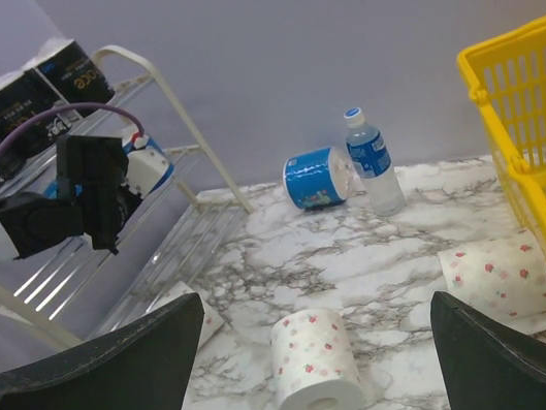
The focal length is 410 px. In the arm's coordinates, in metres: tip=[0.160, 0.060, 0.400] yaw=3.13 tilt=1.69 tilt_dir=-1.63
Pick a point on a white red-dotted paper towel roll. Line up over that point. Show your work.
White red-dotted paper towel roll: pixel (319, 389)
Going straight down, the gripper lands: below the image
Error right in the image ≈ -0.128 m
Error up in the image ≈ 0.144 m
Image right, in the arm's axes = (cos(yaw), sin(yaw)) = (cos(3.13), sin(3.13)) = (-1.000, 0.012)
Image up, in the arm's axes = (-sin(yaw), cos(yaw)) = (-0.012, -1.000)
Move = error right · image right + error up · image up = -0.128 · (-1.000, 0.012) + 0.144 · (-0.012, -1.000) = (0.126, -0.146) m
New position = tip + move = (0.160, 0.060) + (0.126, -0.146) = (0.286, -0.086) m
Length of the move = √(0.126² + (-0.146)²) = 0.193 m
Lined up already (within 0.02 m)? 0.193 ≥ 0.02, so no
